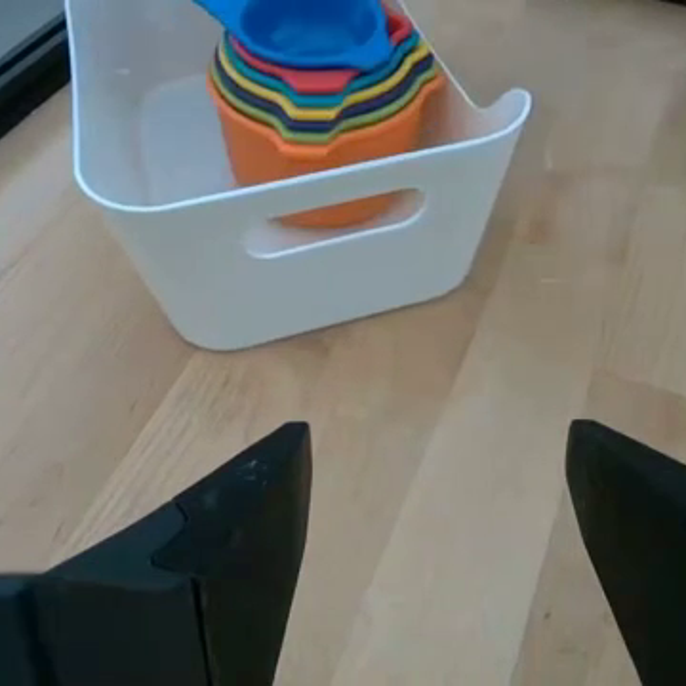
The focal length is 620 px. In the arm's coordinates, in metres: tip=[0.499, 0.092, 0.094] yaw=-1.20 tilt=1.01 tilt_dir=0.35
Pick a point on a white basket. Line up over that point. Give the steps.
White basket: at (252, 279)
Going straight down, the gripper lands at: (405, 602)
Error right in the image: about -0.050 m
Error up in the image: about 0.087 m
Image right, in the arm's axes = (cos(yaw), sin(yaw)) = (cos(-1.20), sin(-1.20)) = (0.362, -0.932)
Image up, in the arm's axes = (-sin(yaw), cos(yaw)) = (0.932, 0.362)
Move = error right * image right + error up * image up = -0.050 * (0.362, -0.932) + 0.087 * (0.932, 0.362) = (0.063, 0.078) m
Goal = tip + move = (0.499, 0.092) + (0.063, 0.078) = (0.562, 0.170) m
Distance to move = sqrt(0.063^2 + 0.078^2) = 0.100 m
Lined up before moving (within 0.02 m)? 0.100 >= 0.02, so no
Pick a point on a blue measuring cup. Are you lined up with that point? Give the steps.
Blue measuring cup: at (307, 35)
Going straight down, the gripper lands at: (405, 602)
Error right in the image: about -0.035 m
Error up in the image: about 0.170 m
Image right, in the arm's axes = (cos(yaw), sin(yaw)) = (cos(-1.20), sin(-1.20)) = (0.362, -0.932)
Image up, in the arm's axes = (-sin(yaw), cos(yaw)) = (0.932, 0.362)
Move = error right * image right + error up * image up = -0.035 * (0.362, -0.932) + 0.170 * (0.932, 0.362) = (0.146, 0.094) m
Goal = tip + move = (0.499, 0.092) + (0.146, 0.094) = (0.645, 0.186) m
Distance to move = sqrt(0.146^2 + 0.094^2) = 0.174 m
Lined up (within 0.02 m)? 0.174 >= 0.02, so no
